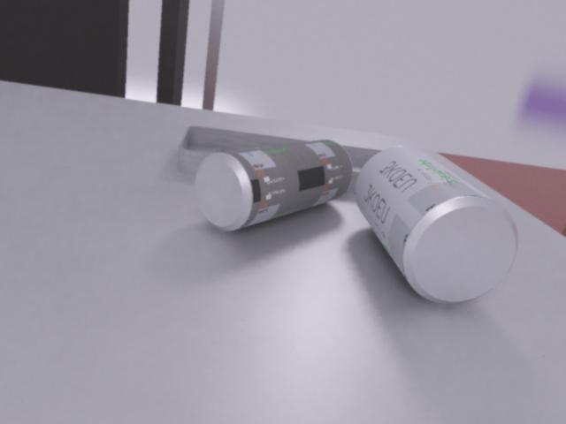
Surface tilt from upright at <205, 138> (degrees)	0
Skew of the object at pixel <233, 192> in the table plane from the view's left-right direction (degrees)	51
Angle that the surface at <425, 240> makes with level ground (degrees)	90
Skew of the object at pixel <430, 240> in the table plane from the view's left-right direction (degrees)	84
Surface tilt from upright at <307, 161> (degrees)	47
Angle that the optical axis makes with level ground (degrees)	20
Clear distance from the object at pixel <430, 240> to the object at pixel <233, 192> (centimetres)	1.9
